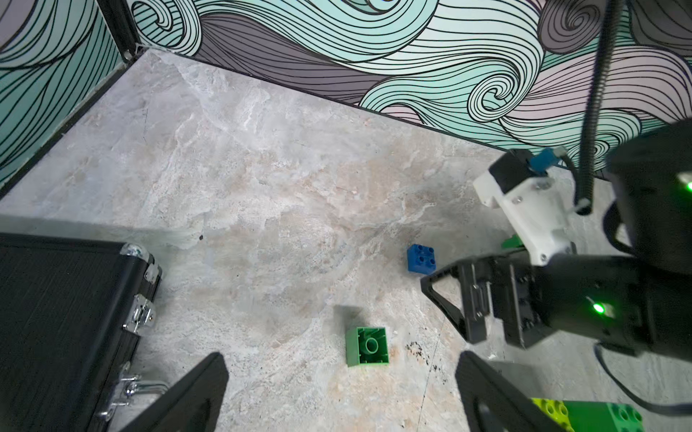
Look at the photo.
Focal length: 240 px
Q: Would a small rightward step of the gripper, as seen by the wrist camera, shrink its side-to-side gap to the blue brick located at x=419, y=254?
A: Yes.
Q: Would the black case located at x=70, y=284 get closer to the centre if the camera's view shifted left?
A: Yes.
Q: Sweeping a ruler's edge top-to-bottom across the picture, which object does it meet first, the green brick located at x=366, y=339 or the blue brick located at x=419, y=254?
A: The blue brick.
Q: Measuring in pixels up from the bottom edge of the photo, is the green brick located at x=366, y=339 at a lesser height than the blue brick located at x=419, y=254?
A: Yes.
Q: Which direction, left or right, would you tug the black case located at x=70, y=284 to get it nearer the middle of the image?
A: Right.
